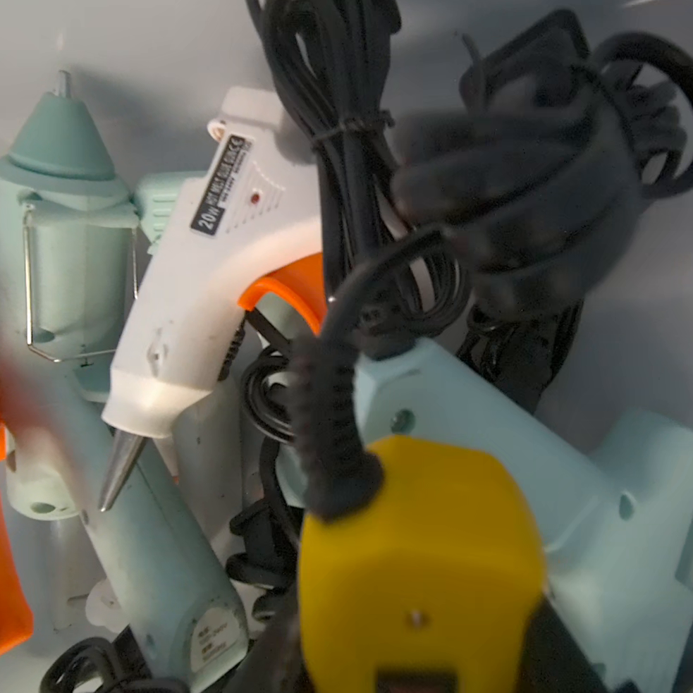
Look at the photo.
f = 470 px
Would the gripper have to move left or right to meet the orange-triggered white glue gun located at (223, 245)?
Confirmed: left.
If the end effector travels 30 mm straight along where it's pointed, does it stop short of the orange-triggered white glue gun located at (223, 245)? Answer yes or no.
yes
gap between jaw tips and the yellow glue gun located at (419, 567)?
Around 1.5 in to the yellow glue gun located at (419, 567).
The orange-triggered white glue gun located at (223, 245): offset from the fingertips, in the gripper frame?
Using the gripper's own axes, the move from the fingertips to the orange-triggered white glue gun located at (223, 245) is 2.0 in to the left, 2.1 in up and 2.4 in forward.
